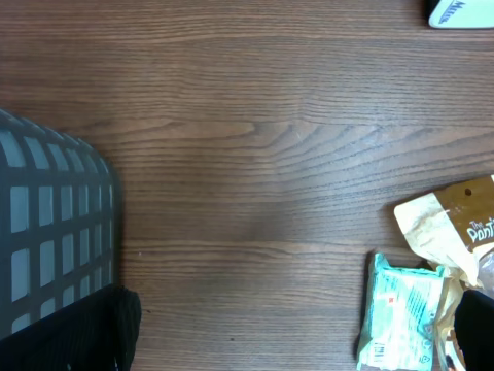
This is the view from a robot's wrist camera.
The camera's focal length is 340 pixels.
Operator: I'm trying to aim at the white barcode scanner seen at (485,15) — tell me the sideways and up/down shift.
a) 185mm to the left, 79mm up
b) 185mm to the right, 79mm up
c) 185mm to the right, 79mm down
d) 185mm to the left, 79mm down
Robot: b)
Operator: what's the forward distance to the white barcode scanner seen at (485,15) from the fingertips along the gripper's axis
a) 289mm
b) 523mm
Robot: a)
Operator: Along the tool's pointing axis, how far past the tip is the grey basket seen at (41,186)?
a) 23mm
b) 49mm
c) 106mm
d) 11mm
Robot: c)
Operator: Which way to the grey basket seen at (41,186) from the tool tip, left or right?
a) right
b) left
Robot: b)
